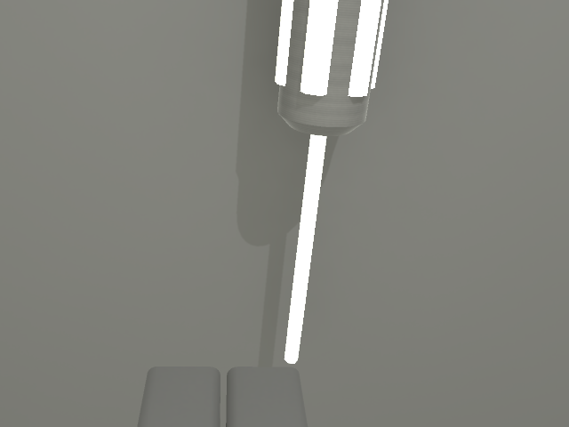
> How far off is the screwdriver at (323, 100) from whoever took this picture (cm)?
13.6 centimetres
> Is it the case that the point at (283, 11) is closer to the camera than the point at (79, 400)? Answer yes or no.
yes
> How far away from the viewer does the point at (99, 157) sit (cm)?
15.9 centimetres
